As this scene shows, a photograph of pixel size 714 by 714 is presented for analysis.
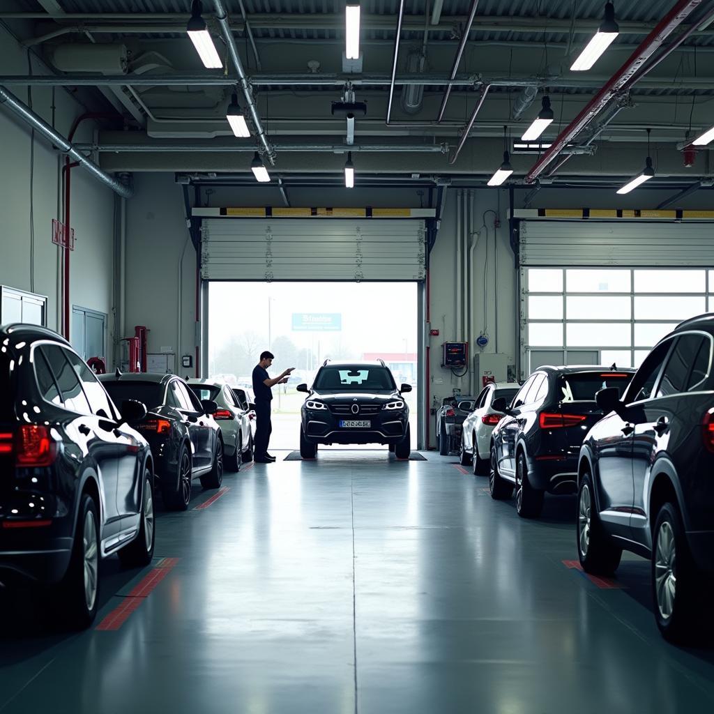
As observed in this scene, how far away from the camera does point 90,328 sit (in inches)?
813

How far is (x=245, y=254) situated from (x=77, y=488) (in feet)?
61.9

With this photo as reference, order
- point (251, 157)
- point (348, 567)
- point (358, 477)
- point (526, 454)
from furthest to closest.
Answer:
1. point (251, 157)
2. point (358, 477)
3. point (526, 454)
4. point (348, 567)

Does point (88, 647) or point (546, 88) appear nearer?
point (88, 647)

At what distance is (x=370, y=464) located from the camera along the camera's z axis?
17.6 meters

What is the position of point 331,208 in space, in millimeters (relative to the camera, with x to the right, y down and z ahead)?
(-603, -3509, 23578)

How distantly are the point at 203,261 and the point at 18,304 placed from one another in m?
8.57

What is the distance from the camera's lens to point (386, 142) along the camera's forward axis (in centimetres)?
1966

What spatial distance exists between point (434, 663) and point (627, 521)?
6.12 feet

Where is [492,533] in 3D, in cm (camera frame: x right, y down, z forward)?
(127, 165, 935)

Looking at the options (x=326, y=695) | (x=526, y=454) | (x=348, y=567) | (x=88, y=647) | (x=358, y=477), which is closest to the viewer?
(x=326, y=695)

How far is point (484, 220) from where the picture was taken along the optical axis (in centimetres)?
2394

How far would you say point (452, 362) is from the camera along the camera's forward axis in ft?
76.3

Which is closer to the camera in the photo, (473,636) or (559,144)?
(473,636)

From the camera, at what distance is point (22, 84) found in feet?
45.6

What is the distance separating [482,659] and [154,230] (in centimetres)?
2001

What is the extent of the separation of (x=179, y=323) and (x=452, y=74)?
11528mm

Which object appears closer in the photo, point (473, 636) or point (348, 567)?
point (473, 636)

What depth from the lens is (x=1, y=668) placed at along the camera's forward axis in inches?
182

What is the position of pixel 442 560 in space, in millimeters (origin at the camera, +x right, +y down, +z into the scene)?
(668, 1590, 7789)

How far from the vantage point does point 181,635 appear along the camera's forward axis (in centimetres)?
535

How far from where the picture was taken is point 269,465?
57.2 ft

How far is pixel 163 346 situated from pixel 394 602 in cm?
1809
